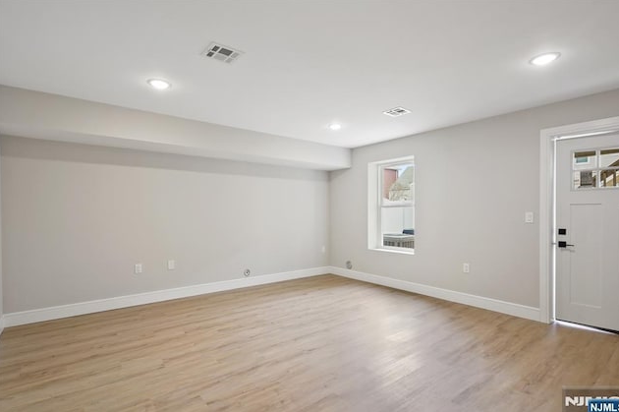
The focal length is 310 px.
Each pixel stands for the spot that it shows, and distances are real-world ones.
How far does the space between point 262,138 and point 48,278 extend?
338 centimetres

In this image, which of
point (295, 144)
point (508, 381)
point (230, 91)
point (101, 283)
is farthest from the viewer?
point (295, 144)

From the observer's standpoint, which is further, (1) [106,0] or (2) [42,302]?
(2) [42,302]

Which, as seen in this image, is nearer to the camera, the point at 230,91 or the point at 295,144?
the point at 230,91

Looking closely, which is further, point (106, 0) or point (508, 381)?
point (508, 381)

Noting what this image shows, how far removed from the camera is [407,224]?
585 centimetres

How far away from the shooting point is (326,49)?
2.47 metres

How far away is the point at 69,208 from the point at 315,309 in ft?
11.3

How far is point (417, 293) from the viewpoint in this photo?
4.93 meters

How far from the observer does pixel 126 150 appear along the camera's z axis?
4338 mm

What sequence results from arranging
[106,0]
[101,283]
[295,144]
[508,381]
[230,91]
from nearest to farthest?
1. [106,0]
2. [508,381]
3. [230,91]
4. [101,283]
5. [295,144]

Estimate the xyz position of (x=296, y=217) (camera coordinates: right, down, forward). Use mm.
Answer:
(-266, 237, 6176)

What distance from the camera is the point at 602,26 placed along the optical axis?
213 centimetres

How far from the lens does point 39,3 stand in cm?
191

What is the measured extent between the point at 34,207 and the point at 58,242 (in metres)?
0.49

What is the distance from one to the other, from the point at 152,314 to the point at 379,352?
291 centimetres

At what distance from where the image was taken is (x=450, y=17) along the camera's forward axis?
2048mm

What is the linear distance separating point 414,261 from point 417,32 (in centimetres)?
366

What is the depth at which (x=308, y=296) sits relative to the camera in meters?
4.79

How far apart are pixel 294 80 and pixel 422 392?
289 cm

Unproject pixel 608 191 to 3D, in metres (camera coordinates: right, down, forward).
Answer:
(3.24, -0.16, 3.31)

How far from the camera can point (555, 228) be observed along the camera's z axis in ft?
12.0

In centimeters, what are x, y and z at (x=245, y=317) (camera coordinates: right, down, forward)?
(-81, 139, 386)
